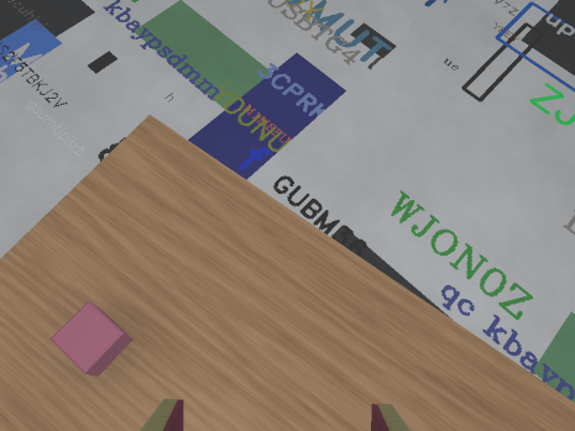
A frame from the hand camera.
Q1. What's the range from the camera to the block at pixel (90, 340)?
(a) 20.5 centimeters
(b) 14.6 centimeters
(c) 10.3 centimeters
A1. (a)

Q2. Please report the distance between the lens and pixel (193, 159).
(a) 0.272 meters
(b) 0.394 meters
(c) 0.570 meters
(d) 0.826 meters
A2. (a)

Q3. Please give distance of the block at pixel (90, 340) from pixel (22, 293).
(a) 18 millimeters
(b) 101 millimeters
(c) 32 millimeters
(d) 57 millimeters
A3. (d)

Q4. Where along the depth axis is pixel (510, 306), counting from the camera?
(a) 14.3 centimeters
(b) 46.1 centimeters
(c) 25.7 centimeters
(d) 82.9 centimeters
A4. (c)

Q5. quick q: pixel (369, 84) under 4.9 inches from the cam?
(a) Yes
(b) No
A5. (b)

